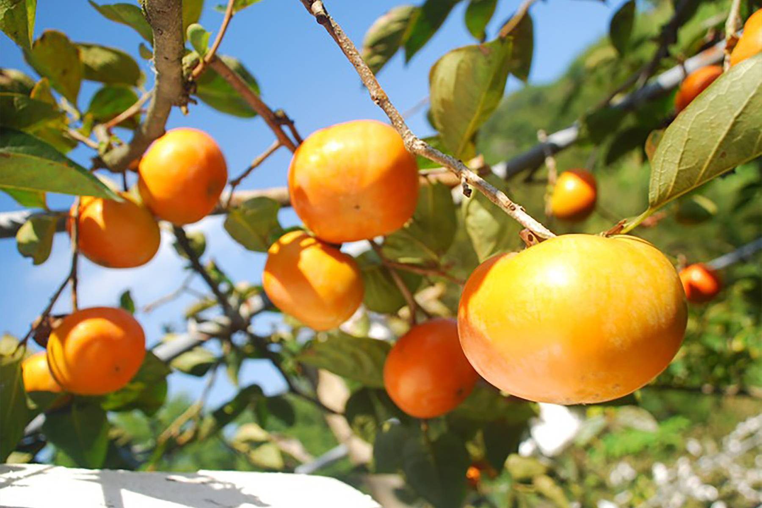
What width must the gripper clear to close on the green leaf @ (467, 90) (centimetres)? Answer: 4
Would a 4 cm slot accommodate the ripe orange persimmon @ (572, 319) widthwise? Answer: no
